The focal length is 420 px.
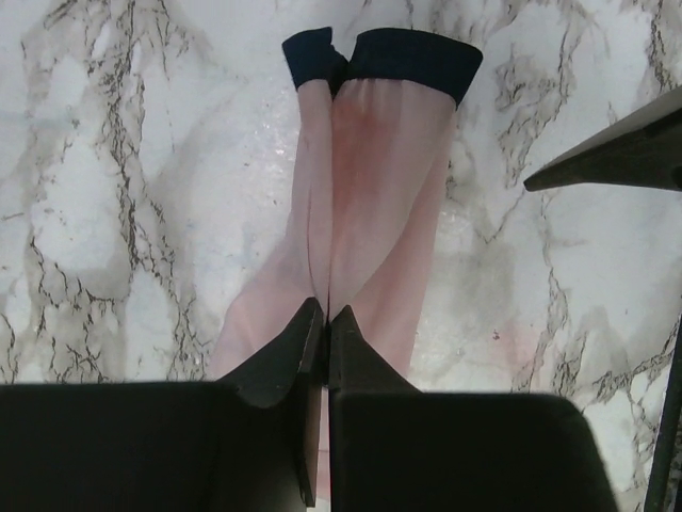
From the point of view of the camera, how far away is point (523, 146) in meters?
0.225

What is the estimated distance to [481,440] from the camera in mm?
31

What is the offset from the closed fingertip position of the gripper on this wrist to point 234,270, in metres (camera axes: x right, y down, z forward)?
(-0.050, -0.014, 0.068)

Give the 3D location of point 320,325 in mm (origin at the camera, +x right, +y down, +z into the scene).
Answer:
(-7, 18, 115)

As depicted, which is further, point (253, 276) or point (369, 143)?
point (253, 276)

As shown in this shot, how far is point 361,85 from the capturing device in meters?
0.131

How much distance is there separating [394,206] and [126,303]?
157 millimetres

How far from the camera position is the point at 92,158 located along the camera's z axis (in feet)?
0.686

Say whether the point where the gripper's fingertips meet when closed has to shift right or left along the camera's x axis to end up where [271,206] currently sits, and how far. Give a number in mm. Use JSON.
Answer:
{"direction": "left", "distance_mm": 31}

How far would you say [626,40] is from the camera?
227 mm

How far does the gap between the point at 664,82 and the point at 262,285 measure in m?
0.247

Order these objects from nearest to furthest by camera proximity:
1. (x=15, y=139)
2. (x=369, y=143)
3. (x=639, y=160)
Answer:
(x=639, y=160), (x=369, y=143), (x=15, y=139)

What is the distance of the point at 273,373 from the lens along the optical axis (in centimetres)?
8.2

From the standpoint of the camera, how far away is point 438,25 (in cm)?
21.9

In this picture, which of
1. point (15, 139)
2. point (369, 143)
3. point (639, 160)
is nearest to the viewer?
point (639, 160)

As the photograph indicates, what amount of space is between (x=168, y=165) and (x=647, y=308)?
273mm

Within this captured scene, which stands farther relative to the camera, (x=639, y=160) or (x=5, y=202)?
(x=5, y=202)

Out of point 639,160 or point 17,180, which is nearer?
point 639,160

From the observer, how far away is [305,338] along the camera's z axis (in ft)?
0.339

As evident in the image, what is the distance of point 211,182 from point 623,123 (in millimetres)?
176

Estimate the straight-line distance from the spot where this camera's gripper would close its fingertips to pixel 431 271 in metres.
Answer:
0.092

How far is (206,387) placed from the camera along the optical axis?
0.117 feet

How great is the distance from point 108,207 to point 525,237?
22.1 cm

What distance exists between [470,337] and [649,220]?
122 mm

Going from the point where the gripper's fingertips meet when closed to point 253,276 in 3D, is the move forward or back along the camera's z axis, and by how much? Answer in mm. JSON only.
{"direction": "forward", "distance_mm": 68}

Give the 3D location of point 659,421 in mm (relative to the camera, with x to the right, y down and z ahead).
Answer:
(182, 93, 238)

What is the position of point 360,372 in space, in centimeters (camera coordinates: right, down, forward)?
(0.3, 2.2, 8.3)
